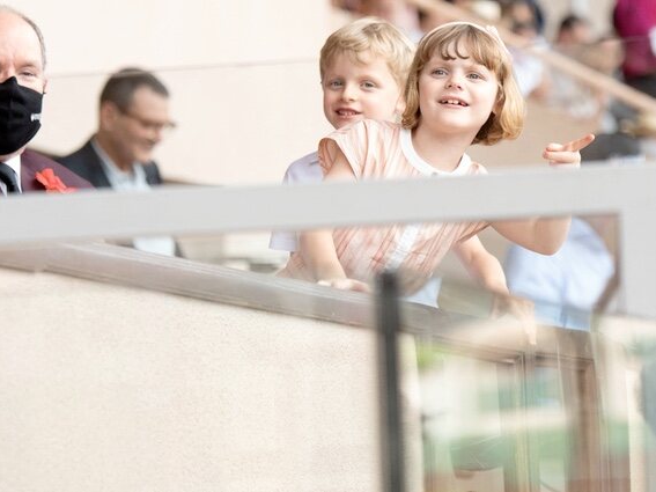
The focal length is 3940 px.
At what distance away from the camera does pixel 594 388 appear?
160 inches

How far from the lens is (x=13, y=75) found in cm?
714

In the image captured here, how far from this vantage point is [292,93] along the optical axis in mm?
8281

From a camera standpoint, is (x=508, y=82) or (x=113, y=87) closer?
(x=508, y=82)

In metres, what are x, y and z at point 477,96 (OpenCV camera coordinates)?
(0.25, -0.25, 6.57)

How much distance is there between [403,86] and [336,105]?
1.49ft

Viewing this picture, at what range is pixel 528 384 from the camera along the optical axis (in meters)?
4.12

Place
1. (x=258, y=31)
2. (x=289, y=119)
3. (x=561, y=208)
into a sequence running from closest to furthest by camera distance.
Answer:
(x=561, y=208) → (x=289, y=119) → (x=258, y=31)

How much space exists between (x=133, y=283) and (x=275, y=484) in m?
0.26

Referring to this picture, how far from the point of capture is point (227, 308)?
4.11 m

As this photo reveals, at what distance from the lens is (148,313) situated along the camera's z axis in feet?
13.6

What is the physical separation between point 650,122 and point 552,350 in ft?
15.6

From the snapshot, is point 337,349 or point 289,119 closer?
point 337,349

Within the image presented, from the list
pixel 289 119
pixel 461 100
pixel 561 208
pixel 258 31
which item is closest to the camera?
pixel 561 208

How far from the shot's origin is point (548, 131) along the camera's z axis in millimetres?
7946

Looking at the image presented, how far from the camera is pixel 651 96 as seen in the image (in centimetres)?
849

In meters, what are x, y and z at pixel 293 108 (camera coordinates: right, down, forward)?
(-0.07, -0.29, 8.22)

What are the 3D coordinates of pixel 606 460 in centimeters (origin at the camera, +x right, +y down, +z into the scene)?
(29, 22, 404)

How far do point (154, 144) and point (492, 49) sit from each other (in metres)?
1.92

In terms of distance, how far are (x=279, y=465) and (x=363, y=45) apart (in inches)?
128

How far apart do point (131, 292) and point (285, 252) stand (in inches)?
8.3

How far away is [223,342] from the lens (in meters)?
4.14

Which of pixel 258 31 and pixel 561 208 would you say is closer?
pixel 561 208
